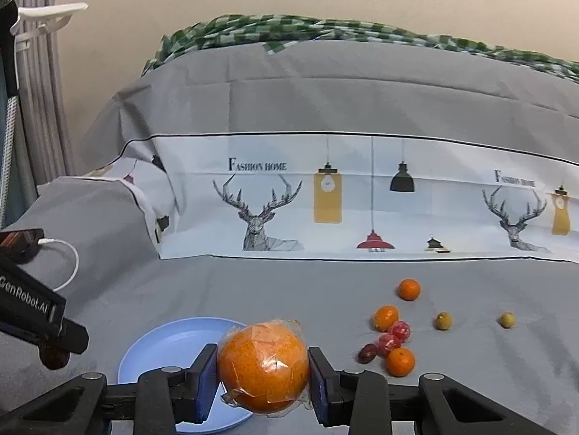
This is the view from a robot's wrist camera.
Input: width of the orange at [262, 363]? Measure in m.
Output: About 0.030 m
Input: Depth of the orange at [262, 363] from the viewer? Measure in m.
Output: About 0.116 m
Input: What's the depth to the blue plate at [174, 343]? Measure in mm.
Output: About 485 mm
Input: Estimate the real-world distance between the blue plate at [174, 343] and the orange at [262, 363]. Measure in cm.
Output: About 39.6 cm
